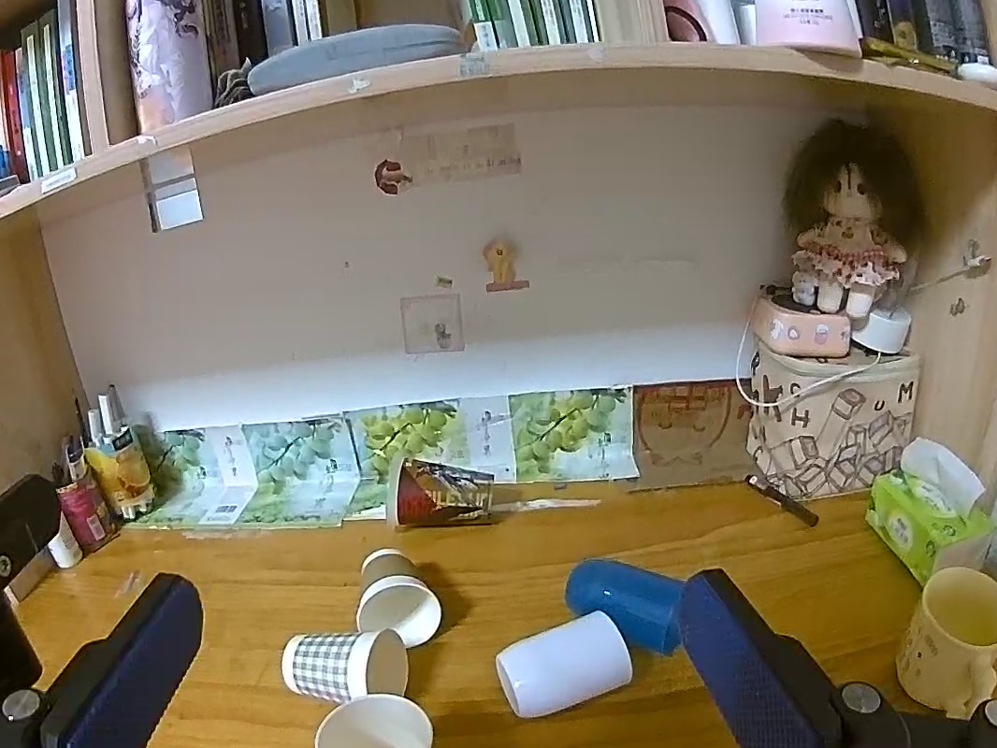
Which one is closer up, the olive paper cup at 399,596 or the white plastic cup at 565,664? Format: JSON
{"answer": "white plastic cup"}
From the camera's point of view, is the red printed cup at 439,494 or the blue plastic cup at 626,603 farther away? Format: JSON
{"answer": "red printed cup"}
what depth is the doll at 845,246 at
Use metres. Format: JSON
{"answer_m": 0.495}
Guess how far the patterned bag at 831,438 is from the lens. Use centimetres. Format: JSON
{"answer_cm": 53.5}
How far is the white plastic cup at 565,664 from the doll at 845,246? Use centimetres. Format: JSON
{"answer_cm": 51.3}
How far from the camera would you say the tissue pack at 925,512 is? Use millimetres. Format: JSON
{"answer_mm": 404}
